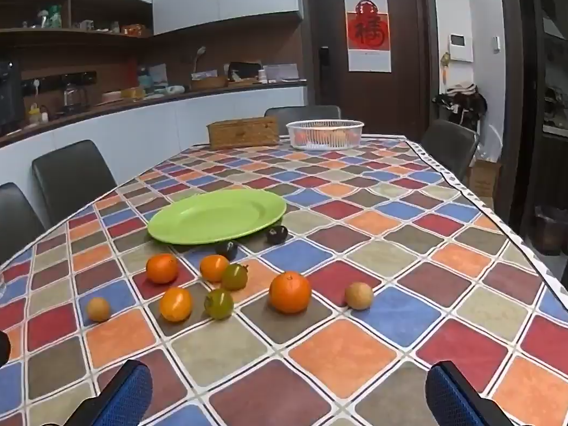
**Question:** Would a 70 mm gap between the fingers be too small for the large orange mandarin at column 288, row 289?
[A] No
[B] Yes
**Answer:** A

**Question:** The green plate at column 219, row 215 won't move. To reach it, does the large orange mandarin go up or down in the image?
[A] up
[B] down
**Answer:** A

**Question:** Considering only the image's vertical axis, to reach the green plate at column 219, row 215, which way does the wicker box at column 255, row 130 need to move?
[A] down
[B] up
**Answer:** A

**Question:** To get the large orange mandarin over to the wicker box at column 255, row 130, would it have to move closer to the camera or farther from the camera?
[A] closer
[B] farther
**Answer:** B

